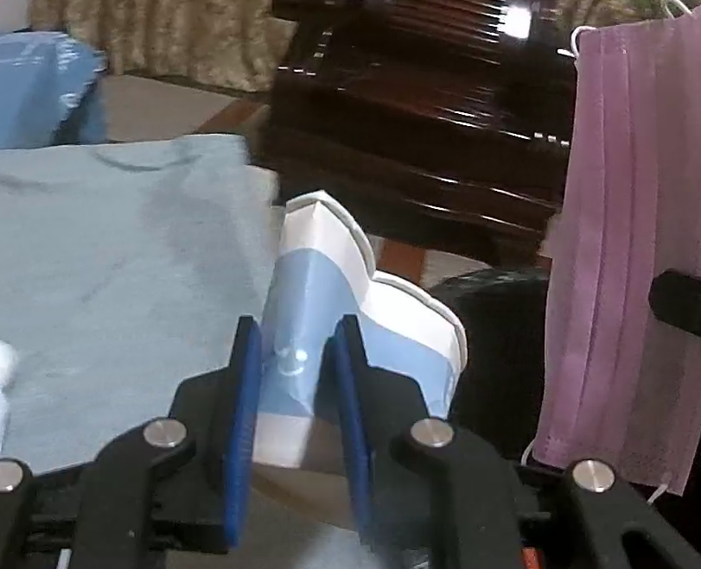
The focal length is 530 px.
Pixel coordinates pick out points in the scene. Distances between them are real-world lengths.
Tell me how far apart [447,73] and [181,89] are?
1.115m

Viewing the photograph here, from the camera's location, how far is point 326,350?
12.4cm

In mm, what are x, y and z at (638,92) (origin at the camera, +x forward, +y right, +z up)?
(175, 113, 69)

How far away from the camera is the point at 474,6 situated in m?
1.562

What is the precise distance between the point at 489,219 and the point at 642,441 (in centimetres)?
118.1

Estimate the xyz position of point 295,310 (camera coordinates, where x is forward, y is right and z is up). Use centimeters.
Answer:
(12.7, -1.3, -0.6)

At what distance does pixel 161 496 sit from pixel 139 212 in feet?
1.267

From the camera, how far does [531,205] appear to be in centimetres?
127.5

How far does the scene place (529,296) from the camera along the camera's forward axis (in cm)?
40.7

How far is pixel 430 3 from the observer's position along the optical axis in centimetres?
157.9

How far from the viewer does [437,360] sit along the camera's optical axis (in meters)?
0.164

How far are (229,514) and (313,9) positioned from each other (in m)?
1.288

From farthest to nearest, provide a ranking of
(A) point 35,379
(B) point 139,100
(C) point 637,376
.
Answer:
(B) point 139,100 → (A) point 35,379 → (C) point 637,376

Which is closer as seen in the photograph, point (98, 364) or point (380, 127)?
point (98, 364)

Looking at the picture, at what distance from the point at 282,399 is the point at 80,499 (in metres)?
0.053

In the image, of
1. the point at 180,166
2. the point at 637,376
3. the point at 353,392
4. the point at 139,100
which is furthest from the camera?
the point at 139,100

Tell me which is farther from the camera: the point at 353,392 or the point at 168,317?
the point at 168,317

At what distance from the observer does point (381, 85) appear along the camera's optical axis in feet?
4.448

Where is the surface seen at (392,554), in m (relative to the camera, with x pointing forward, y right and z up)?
(0.220, 0.021, -0.123)

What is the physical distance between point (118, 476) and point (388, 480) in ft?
0.129

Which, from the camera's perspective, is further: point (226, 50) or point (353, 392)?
point (226, 50)

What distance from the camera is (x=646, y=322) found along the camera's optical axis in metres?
0.180

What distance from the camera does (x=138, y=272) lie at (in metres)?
0.364
